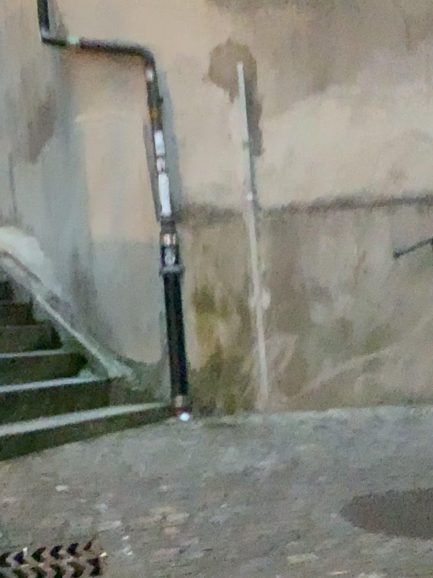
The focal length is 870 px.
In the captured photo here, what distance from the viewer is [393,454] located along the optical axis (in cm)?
358

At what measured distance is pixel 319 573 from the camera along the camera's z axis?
7.09ft

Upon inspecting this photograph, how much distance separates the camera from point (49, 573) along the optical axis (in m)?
2.36

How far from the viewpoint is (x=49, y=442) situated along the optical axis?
14.2ft

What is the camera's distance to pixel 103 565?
2404 millimetres

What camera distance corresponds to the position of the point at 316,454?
3.71 meters

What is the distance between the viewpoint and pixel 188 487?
326cm
